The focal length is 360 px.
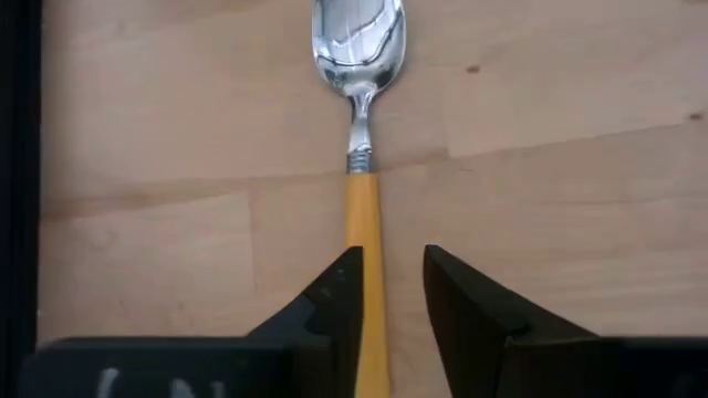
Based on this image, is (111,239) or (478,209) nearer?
(478,209)

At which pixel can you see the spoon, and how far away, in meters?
(363,210), 0.126 meters

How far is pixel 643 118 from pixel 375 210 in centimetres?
9.8

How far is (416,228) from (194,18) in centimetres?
13.4

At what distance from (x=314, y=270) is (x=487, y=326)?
0.083 m

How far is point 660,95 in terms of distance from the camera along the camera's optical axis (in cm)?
12.3

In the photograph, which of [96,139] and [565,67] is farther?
[96,139]

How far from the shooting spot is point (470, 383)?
2.75 inches

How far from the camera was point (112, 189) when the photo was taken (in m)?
0.157

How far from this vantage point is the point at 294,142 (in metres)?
0.142

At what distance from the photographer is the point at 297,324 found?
61mm

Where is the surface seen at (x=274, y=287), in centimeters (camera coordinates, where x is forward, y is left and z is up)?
(13.9, 3.2, -3.3)

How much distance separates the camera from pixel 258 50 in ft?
0.495

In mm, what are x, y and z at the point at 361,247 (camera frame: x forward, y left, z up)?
(113, -1, -14)

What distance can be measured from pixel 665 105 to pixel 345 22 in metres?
0.118

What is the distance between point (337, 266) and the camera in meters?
0.088

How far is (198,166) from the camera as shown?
0.495 ft
